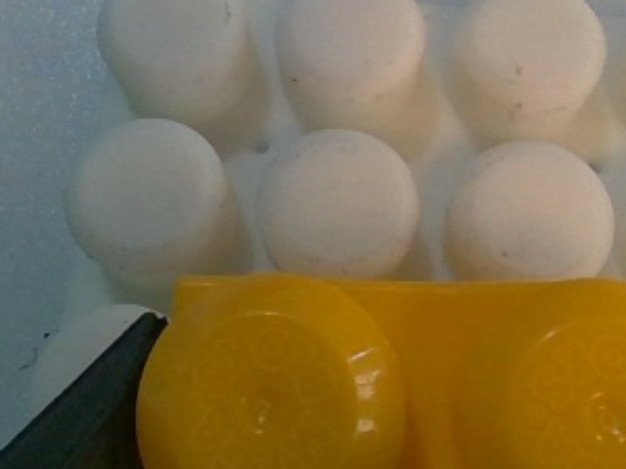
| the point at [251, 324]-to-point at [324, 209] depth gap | 6 cm. |
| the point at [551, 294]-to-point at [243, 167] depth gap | 7 cm. |
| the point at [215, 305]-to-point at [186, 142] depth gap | 6 cm. |
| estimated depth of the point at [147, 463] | 8 cm. |
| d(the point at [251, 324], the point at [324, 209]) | 6 cm. |
